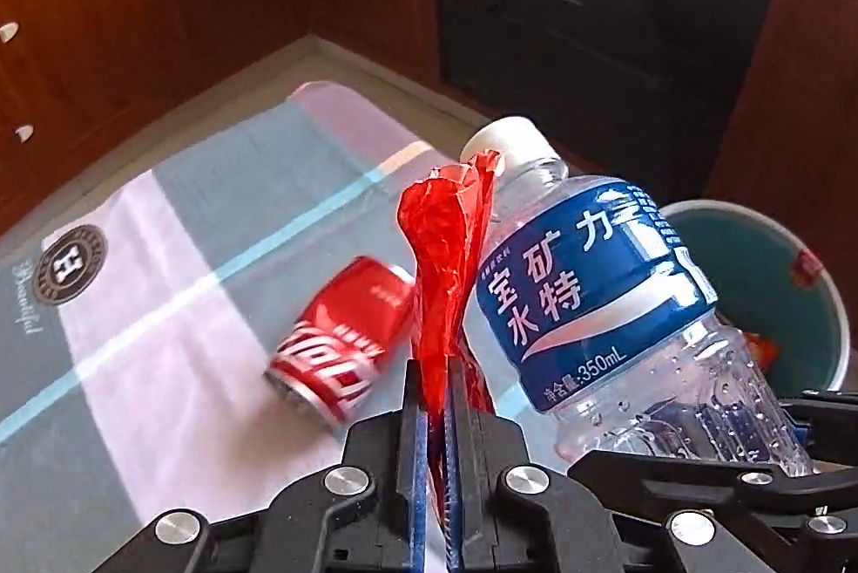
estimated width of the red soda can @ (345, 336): 54 millimeters
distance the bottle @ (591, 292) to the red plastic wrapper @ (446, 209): 47 millimeters
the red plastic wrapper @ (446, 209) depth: 117 millimeters
